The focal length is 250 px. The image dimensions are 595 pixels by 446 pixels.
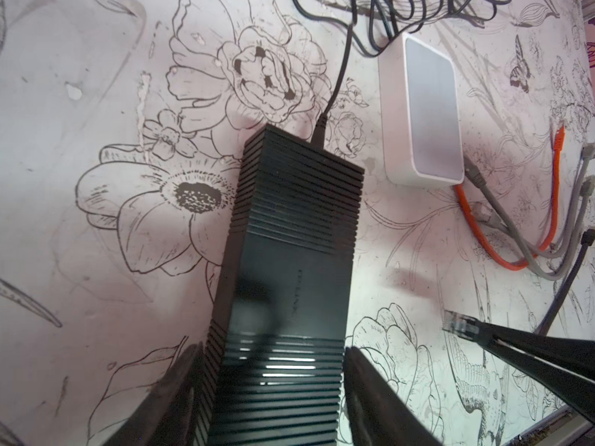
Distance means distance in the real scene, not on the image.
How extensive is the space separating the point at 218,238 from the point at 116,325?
56 millimetres

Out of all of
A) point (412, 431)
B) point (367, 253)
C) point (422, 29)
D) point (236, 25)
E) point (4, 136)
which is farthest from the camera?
point (422, 29)

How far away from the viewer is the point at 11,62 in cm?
8.7

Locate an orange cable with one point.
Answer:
[556,185]

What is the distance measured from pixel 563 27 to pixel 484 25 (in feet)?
1.099

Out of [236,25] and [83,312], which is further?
[236,25]

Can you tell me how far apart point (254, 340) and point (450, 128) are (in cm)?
21.5

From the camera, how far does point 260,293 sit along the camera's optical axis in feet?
0.362

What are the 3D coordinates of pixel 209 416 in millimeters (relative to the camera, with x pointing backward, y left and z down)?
(-96, 35, 71)

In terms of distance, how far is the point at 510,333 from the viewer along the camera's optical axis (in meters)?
0.170

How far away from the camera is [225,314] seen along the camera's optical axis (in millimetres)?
107

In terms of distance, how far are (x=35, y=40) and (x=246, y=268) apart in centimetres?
12.4

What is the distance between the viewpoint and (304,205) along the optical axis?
126 mm

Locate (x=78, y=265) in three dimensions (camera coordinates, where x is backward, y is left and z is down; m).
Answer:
(-0.095, 0.090, 0.016)

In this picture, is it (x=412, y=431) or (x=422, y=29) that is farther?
(x=422, y=29)

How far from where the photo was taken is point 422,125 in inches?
7.66

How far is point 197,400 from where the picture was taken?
86mm

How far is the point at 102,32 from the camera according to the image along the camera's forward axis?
10.4cm

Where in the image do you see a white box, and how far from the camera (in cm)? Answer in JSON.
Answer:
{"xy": [428, 112], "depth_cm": 20.1}

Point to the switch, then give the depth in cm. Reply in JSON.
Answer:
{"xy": [289, 251], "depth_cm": 12.0}
